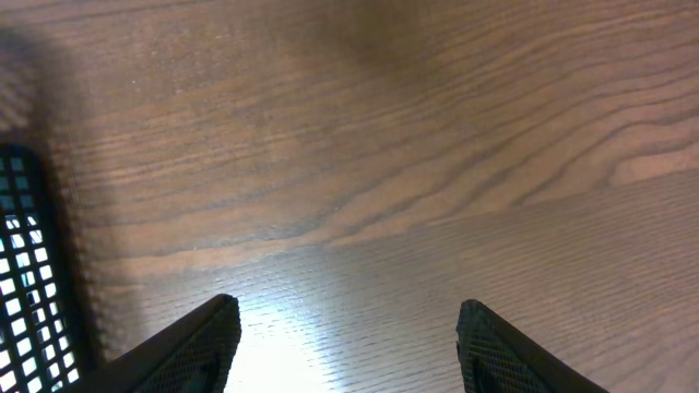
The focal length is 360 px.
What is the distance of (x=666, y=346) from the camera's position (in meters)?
0.28

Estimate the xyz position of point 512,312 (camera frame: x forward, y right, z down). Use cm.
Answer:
(27.3, 12.9, 9.2)

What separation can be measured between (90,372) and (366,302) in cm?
20.8

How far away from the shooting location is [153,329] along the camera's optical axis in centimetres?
26.4

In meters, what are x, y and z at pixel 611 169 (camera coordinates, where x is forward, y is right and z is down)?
(0.269, 0.203, -0.019)

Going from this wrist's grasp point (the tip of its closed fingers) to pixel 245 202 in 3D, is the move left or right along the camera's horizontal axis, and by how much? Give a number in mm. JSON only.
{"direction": "left", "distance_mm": 74}

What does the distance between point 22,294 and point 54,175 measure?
85 mm

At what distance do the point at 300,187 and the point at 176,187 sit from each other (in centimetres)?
9.1

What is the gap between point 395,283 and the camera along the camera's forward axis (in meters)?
0.27

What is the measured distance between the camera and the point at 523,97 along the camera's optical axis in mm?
264

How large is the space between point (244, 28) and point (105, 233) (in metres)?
0.18

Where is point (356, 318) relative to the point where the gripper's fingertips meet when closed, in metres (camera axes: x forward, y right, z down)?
(0.174, 0.008, 0.059)

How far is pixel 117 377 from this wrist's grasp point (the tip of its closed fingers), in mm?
54

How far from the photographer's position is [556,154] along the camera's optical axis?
267mm

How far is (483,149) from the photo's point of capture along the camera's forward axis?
26.5 cm

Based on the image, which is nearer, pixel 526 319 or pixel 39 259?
pixel 39 259

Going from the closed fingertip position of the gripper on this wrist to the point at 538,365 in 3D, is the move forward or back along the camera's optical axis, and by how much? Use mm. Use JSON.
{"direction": "back", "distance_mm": 34}

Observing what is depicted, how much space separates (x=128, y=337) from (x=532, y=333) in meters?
0.31

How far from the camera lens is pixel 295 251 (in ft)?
0.87

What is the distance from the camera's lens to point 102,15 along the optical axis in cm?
25.0

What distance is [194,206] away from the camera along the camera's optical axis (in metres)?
0.26

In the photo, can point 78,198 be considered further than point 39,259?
Yes

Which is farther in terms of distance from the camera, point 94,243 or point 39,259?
point 94,243

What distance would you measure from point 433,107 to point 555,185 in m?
0.11

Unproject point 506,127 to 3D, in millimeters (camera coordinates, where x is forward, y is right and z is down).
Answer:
(265, 120, -51)
